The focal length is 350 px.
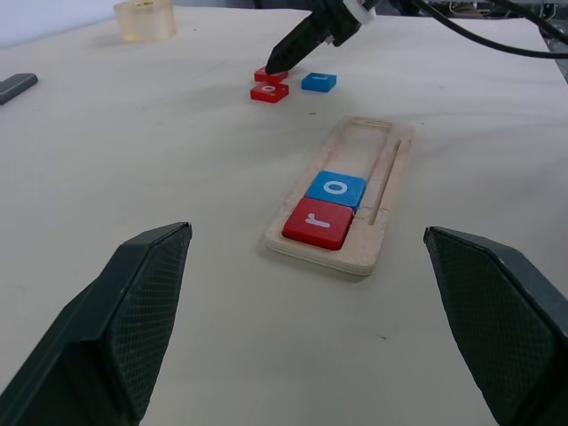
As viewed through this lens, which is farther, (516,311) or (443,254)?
(443,254)

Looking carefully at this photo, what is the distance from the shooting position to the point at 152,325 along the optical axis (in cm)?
7.2

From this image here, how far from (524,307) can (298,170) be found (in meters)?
0.184

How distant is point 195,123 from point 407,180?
18.4 centimetres

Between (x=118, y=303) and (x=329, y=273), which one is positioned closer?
(x=118, y=303)

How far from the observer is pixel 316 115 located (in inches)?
12.09

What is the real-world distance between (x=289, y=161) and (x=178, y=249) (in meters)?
0.166

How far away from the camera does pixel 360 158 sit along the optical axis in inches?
9.47

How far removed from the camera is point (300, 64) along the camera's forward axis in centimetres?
41.3

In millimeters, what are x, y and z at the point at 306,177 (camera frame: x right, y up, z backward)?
(15, 23, -220)

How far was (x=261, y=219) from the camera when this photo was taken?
0.658 feet

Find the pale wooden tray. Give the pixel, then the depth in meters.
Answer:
[373,222], 0.184 meters

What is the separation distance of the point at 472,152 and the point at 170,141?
0.749 ft

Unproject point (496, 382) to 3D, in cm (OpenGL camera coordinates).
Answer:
(4.3, -3.4, -6.9)

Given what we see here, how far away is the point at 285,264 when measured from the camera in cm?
17.3

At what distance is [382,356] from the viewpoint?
0.129 meters

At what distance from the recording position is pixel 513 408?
0.064 m
